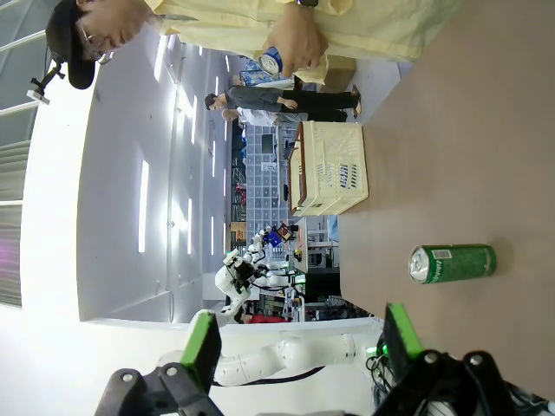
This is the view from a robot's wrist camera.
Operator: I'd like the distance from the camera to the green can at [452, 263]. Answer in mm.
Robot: around 360 millimetres
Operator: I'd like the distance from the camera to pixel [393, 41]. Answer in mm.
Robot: around 582 millimetres
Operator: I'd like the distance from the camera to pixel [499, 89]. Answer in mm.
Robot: around 336 millimetres
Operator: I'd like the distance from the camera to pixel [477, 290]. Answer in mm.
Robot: around 409 millimetres
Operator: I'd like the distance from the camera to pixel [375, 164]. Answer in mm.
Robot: around 838 millimetres
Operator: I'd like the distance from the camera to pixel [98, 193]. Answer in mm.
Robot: around 2073 millimetres
